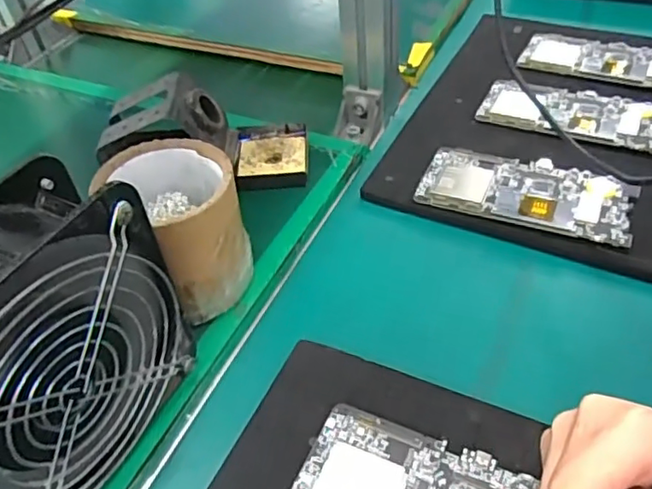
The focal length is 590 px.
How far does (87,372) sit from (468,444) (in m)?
0.20

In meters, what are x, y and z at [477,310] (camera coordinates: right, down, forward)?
(0.106, 0.047, 0.414)

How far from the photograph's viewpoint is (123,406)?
30.4 cm

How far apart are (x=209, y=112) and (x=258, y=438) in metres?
0.26

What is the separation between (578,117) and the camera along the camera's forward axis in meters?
0.50

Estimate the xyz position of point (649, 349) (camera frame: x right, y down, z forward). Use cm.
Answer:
(20.7, 6.7, 37.6)

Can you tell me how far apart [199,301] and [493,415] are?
0.19 m

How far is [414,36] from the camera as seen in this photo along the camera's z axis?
63.4 centimetres

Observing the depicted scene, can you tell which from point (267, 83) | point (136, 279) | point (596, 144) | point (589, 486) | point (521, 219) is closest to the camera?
point (589, 486)

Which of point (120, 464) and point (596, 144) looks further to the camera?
point (596, 144)

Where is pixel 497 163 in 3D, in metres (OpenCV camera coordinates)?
(0.138, -0.065, 0.471)

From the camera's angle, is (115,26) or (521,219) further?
(115,26)

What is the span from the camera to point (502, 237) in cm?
43.5

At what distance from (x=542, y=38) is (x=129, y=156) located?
445 millimetres

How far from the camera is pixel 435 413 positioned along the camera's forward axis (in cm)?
33.3

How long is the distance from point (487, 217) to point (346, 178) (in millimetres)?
119

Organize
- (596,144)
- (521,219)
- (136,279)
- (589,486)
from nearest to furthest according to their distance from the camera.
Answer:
(589,486) < (136,279) < (521,219) < (596,144)

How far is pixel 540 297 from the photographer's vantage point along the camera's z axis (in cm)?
41.0

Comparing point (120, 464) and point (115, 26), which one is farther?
point (115, 26)

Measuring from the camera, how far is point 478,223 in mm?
439

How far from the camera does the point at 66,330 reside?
25.3 centimetres

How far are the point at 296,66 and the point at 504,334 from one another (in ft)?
1.23

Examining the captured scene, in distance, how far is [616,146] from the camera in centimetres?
47.7
